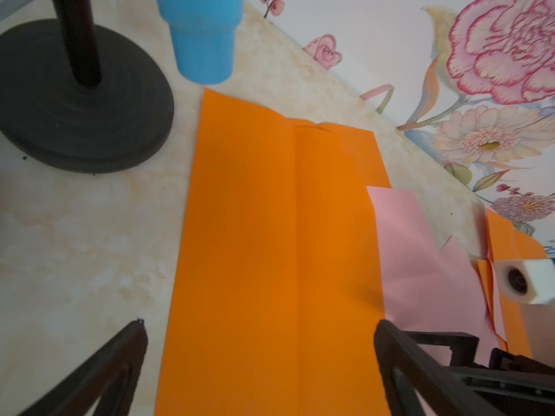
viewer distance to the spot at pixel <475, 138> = 36 cm
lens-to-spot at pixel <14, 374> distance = 11 cm
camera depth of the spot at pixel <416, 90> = 33 cm
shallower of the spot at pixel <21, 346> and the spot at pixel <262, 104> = the spot at pixel <21, 346>
